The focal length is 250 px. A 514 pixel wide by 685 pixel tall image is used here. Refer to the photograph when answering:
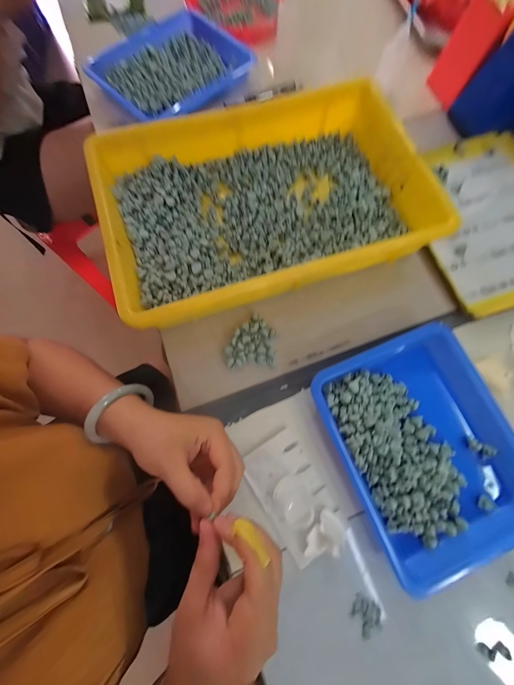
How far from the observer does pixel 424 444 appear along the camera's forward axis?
257 millimetres

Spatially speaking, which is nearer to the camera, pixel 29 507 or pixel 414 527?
pixel 29 507

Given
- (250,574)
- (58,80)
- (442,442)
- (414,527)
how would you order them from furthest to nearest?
1. (58,80)
2. (442,442)
3. (414,527)
4. (250,574)

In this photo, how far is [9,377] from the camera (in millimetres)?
225

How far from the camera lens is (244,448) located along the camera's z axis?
26.1 centimetres

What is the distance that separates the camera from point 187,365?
0.934 feet

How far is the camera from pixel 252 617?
0.459ft

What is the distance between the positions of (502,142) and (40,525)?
69.1 centimetres

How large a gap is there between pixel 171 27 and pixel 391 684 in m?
1.181

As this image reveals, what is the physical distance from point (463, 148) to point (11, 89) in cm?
84.7

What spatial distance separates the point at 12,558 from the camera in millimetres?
166

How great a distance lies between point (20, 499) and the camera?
177 millimetres

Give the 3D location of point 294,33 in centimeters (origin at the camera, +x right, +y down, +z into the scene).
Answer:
(5.9, -48.7, 38.9)

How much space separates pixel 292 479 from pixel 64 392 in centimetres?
27.9

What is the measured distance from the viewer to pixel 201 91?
0.363 metres

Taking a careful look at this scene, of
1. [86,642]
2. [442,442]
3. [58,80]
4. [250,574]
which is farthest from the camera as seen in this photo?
[58,80]

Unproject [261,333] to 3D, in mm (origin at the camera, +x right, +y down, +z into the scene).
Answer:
(5, -10, 287)

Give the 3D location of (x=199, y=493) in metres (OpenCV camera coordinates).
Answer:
(-0.044, 0.115, 0.188)

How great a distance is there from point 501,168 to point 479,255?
0.487 ft

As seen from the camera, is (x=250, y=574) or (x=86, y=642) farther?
(x=86, y=642)

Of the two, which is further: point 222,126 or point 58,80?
point 58,80

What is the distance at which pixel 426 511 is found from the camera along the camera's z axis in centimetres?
24.2

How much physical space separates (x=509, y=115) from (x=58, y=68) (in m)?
0.973
